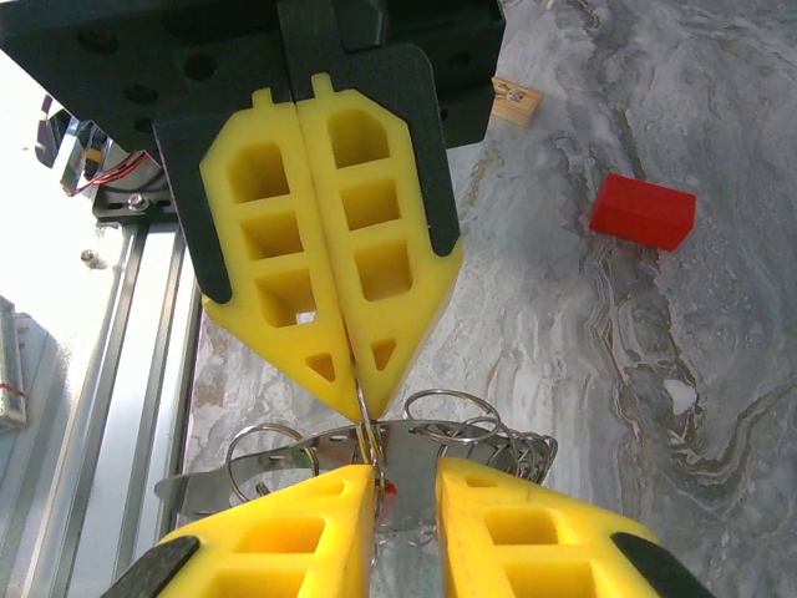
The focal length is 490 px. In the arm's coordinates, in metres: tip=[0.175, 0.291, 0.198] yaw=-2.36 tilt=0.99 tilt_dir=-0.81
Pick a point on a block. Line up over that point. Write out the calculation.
Block: pixel (643, 212)
Where the gripper would land: (394, 552)
Gap right in the image: about 0.165 m
Gap up in the image: about 0.195 m
Image right, in the arm's axes = (cos(yaw), sin(yaw)) = (cos(-2.36), sin(-2.36)) = (-0.710, -0.704)
Image up, in the arm's axes = (-sin(yaw), cos(yaw)) = (0.704, -0.710)
Move = gap right * image right + gap up * image up = 0.165 * (-0.710, -0.704) + 0.195 * (0.704, -0.710) = (0.020, -0.255) m
Goal = tip + move = (0.175, 0.291) + (0.020, -0.255) = (0.195, 0.036) m
Distance to move = sqrt(0.020^2 + (-0.255)^2) = 0.256 m
Lined up already (within 0.02 m)? 0.256 >= 0.02, so no
